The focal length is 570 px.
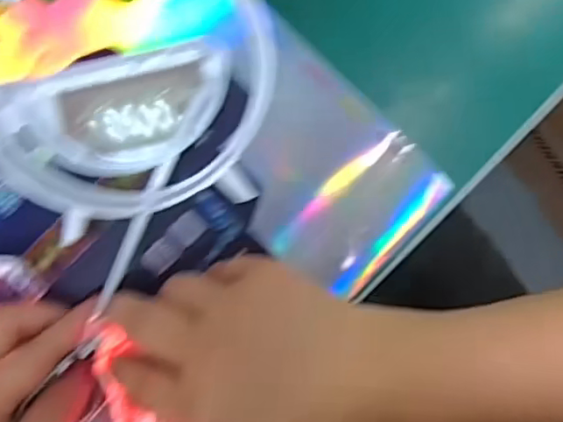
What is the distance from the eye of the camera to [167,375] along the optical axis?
10.12 inches

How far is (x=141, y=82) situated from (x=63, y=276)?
0.116 m

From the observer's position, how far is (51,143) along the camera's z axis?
31.5cm

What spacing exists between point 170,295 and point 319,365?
0.077m

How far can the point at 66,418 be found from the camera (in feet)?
0.940

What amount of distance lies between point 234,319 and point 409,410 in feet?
0.265

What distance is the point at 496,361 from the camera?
0.246m

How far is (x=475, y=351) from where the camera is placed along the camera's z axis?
248 mm

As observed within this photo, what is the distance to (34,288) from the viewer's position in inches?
13.04

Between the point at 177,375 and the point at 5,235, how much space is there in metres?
0.145

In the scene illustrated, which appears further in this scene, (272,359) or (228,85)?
(228,85)

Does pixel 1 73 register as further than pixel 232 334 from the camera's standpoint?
Yes

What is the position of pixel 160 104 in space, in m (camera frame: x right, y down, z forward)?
(-0.066, -0.061, 0.317)

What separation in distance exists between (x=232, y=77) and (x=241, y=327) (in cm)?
13.6

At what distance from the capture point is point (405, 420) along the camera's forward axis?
0.796 feet

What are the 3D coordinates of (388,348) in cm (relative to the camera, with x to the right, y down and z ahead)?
(4.6, 5.6, 24.6)

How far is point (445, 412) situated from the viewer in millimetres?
243

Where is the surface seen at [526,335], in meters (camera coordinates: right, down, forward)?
(0.106, 0.052, 0.247)

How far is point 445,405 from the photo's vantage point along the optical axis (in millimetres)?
243

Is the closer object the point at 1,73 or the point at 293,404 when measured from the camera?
the point at 293,404
